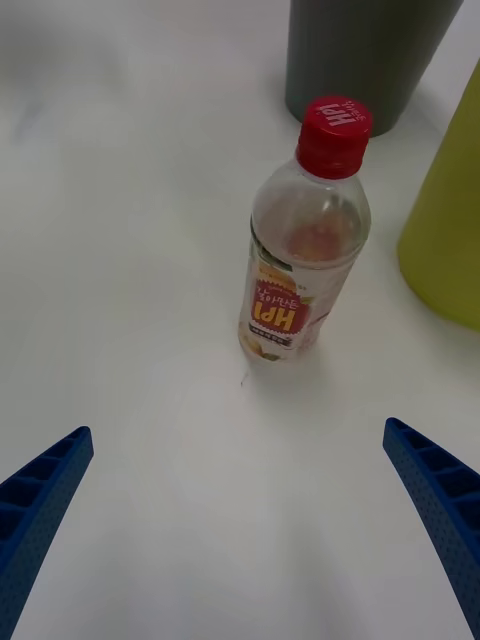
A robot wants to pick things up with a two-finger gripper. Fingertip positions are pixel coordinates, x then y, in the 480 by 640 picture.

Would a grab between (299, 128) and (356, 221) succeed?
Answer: Yes

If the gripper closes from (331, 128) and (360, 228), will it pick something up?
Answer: Yes

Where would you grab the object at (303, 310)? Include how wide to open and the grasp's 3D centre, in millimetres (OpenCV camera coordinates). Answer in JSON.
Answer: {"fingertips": [[253, 170], [390, 194]], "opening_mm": 67, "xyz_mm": [41, -67, 188]}

